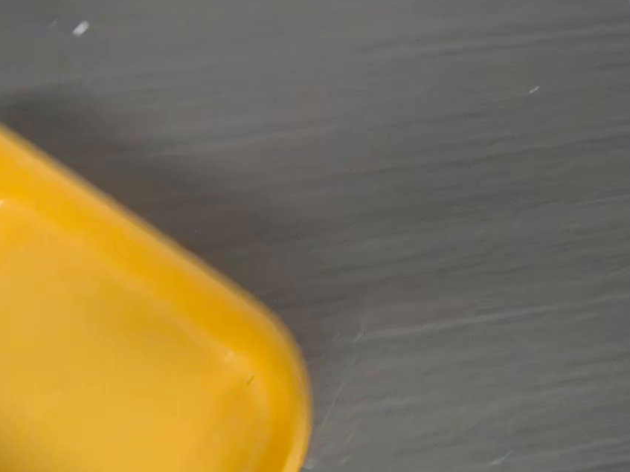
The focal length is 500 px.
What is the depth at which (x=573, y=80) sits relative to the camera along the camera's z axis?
0.357m

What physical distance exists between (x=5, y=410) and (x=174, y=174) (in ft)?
0.497

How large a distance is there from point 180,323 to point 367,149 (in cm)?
15.2

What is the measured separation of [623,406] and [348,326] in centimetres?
15.3

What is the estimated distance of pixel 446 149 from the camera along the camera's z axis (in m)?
0.327

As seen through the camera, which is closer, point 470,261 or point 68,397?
point 68,397

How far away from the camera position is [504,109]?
34.3cm

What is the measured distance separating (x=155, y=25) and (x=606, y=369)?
1.121 ft

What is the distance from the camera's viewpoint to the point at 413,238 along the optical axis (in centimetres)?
30.2

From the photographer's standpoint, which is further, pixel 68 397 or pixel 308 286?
pixel 308 286

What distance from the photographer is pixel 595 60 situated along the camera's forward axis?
1.195 feet

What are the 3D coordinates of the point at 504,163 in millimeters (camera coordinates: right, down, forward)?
(117, -41, 327)

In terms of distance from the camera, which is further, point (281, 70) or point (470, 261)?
point (281, 70)

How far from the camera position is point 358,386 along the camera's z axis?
0.266 m

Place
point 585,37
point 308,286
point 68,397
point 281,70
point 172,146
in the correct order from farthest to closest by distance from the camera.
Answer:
point 585,37
point 281,70
point 172,146
point 308,286
point 68,397

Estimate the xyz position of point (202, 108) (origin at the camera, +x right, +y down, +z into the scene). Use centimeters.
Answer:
(-7.4, -7.5, 32.1)

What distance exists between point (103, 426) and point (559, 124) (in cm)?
32.3

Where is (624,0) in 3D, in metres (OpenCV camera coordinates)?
(0.217, -0.154, 0.386)

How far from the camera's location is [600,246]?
313 mm

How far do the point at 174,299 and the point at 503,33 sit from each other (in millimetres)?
280

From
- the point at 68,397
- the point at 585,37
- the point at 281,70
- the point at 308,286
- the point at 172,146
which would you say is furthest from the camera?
the point at 585,37

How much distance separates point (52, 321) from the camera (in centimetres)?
25.4

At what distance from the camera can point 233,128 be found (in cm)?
31.8
